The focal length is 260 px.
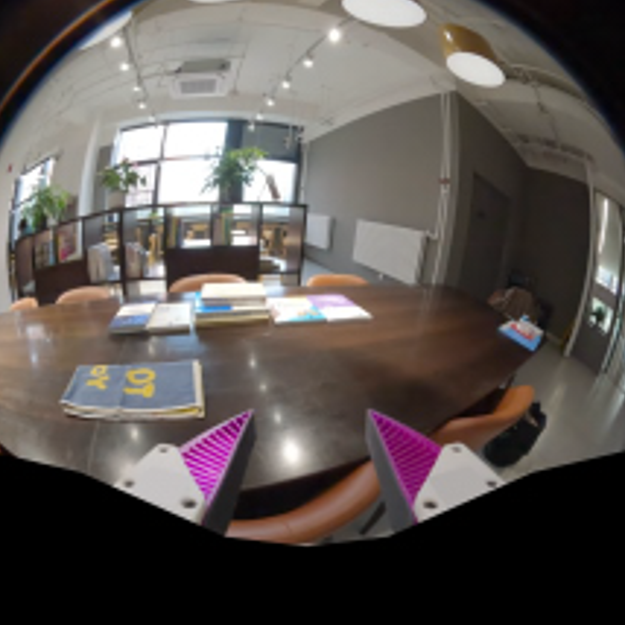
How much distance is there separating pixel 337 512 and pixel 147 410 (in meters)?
0.39

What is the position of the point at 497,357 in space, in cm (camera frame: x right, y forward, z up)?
(70.3, 76.5, -16.9)

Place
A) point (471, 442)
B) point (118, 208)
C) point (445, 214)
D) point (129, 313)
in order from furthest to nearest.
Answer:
1. point (445, 214)
2. point (118, 208)
3. point (129, 313)
4. point (471, 442)

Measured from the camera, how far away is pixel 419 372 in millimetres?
661

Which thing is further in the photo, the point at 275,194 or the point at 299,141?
the point at 299,141

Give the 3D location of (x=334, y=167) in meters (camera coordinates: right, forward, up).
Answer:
(0.442, 4.447, 2.842)

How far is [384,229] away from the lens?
3361mm

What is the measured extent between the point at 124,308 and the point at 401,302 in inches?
48.89

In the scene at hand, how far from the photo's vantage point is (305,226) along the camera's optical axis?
200.1 cm

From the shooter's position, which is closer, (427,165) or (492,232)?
(427,165)

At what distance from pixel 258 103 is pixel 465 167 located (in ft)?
14.22

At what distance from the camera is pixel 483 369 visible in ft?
2.25

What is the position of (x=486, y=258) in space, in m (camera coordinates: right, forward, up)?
(2.373, 2.832, 0.739)

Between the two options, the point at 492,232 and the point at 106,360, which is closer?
the point at 106,360

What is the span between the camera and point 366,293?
4.249 ft

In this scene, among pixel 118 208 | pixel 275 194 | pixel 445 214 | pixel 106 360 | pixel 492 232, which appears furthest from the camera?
pixel 492 232

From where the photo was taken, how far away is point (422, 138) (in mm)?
2466

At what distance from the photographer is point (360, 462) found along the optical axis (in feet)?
1.27

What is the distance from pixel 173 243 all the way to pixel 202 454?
1.94 m

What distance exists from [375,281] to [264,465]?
3689 millimetres

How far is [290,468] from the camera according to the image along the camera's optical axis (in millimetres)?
358

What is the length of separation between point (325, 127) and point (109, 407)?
5.92m

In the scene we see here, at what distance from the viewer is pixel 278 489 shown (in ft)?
1.09
